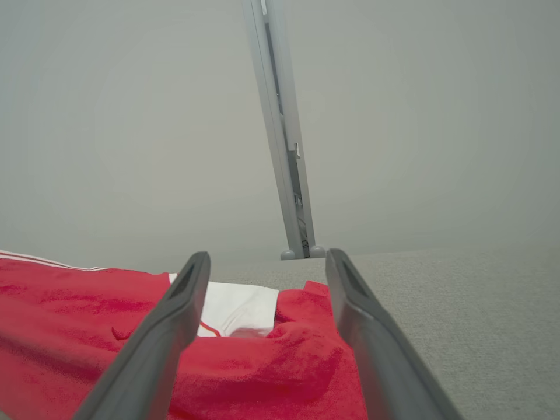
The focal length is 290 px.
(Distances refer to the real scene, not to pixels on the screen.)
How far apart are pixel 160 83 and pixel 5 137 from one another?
479mm

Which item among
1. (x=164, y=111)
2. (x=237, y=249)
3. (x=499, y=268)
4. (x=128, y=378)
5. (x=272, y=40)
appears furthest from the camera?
(x=237, y=249)

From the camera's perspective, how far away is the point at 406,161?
0.621m

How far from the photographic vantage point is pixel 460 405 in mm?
185

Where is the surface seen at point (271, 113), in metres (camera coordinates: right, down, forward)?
(-0.019, -0.202, 0.625)

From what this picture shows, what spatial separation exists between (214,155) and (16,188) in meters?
0.605

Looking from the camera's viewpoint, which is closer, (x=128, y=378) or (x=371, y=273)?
(x=128, y=378)

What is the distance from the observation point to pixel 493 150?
1.934ft

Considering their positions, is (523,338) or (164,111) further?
(164,111)

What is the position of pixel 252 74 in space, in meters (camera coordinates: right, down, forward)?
(-0.056, -0.273, 0.602)

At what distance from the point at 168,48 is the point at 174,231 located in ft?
1.375

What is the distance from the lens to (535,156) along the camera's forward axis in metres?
0.581

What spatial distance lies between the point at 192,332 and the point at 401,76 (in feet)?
2.035

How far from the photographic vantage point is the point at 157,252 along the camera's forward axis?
77.9 centimetres

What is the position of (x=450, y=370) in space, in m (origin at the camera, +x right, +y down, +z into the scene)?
(0.128, 0.120, 0.212)

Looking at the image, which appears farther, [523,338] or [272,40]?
[272,40]

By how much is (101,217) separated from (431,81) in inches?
32.94

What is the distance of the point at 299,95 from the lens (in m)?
0.609

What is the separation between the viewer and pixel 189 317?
7.9 centimetres

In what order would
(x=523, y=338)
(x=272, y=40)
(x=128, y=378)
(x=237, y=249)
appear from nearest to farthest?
(x=128, y=378), (x=523, y=338), (x=272, y=40), (x=237, y=249)

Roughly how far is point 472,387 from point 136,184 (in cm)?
74.4

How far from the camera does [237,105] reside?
24.61 inches

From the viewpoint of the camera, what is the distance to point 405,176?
0.631 m
